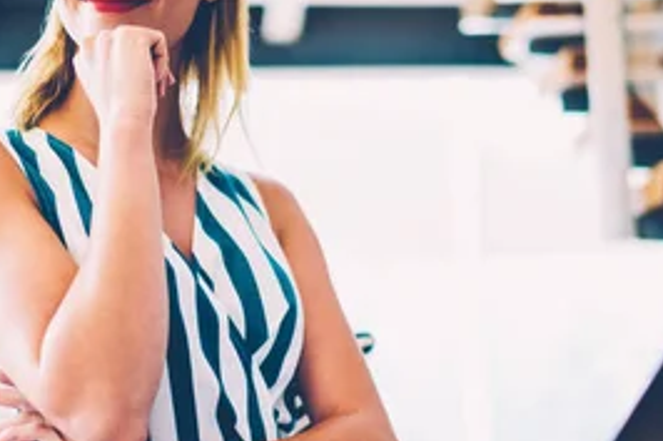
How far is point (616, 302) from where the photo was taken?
732 centimetres

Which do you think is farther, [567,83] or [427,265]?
[427,265]

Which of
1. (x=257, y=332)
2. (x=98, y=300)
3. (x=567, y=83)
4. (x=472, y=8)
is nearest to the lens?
(x=98, y=300)

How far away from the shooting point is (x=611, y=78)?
3.79 m

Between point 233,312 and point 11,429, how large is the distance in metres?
0.29

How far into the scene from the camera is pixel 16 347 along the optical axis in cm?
120

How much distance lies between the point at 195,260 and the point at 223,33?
1.28 ft

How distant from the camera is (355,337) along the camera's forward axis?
1625mm

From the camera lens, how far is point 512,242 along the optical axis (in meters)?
7.37

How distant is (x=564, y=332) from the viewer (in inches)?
288

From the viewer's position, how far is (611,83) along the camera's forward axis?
12.4 feet

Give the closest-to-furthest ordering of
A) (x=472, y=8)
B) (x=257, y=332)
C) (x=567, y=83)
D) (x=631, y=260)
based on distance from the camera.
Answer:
(x=257, y=332) < (x=567, y=83) < (x=472, y=8) < (x=631, y=260)

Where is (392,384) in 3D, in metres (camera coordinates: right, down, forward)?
(0.32, 0.87, 7.33)

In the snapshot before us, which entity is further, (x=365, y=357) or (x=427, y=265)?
(x=427, y=265)

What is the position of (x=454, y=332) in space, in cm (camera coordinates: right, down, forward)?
(65, 59, 737)

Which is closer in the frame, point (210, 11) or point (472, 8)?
point (210, 11)

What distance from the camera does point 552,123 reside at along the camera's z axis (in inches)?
301

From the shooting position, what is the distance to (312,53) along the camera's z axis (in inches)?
260

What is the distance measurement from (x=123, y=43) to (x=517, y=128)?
6313 mm

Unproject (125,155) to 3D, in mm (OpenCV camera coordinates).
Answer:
(-184, -58, 1261)

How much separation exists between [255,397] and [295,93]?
6.07 meters

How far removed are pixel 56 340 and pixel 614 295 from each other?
6415mm

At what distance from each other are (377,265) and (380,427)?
5.94 metres
